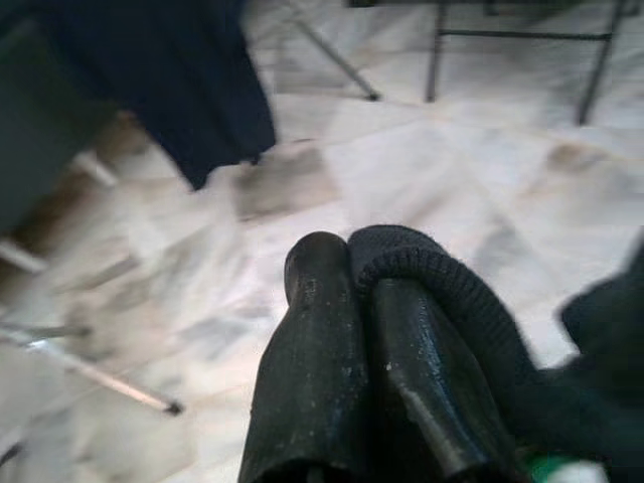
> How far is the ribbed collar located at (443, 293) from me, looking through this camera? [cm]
The ribbed collar located at (443, 293) sits about 7.1 centimeters away.
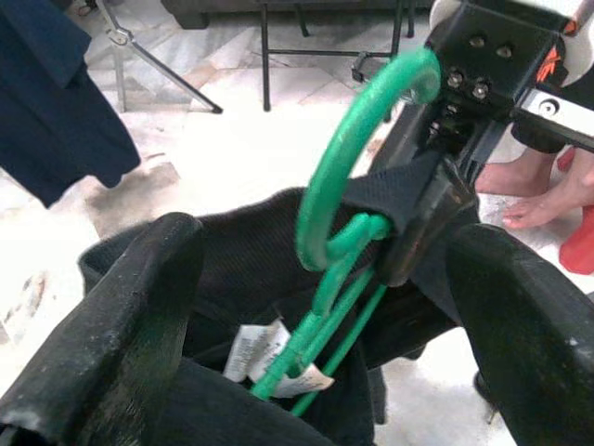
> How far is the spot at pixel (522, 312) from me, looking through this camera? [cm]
The spot at pixel (522, 312) sits about 7.0 centimeters away.
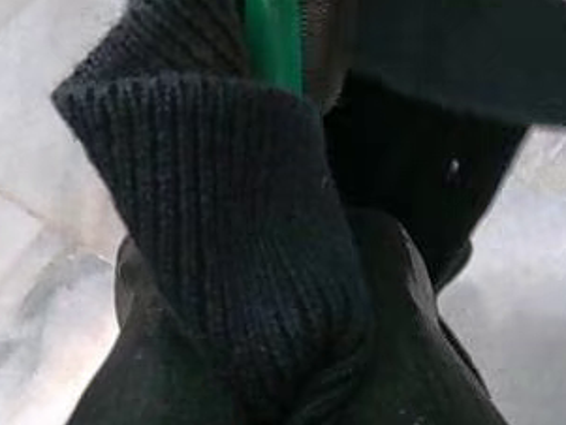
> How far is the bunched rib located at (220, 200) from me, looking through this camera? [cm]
The bunched rib located at (220, 200) sits about 5.9 centimeters away.
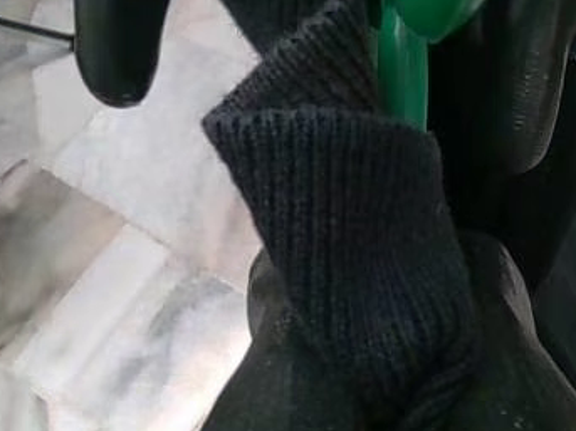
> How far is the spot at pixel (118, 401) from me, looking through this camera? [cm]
The spot at pixel (118, 401) sits about 94.6 centimeters away.
